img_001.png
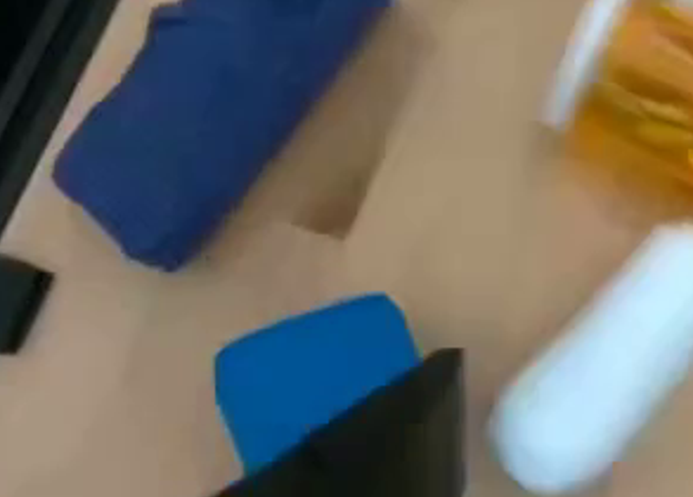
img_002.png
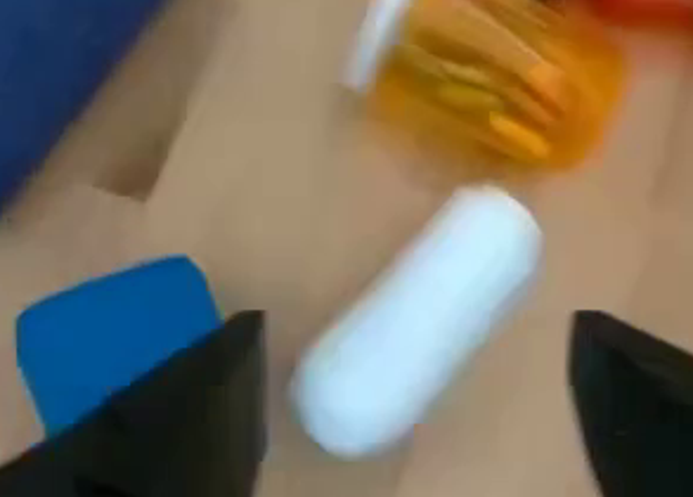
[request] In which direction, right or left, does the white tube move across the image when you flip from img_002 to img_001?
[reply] Right
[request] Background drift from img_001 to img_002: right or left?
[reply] Left
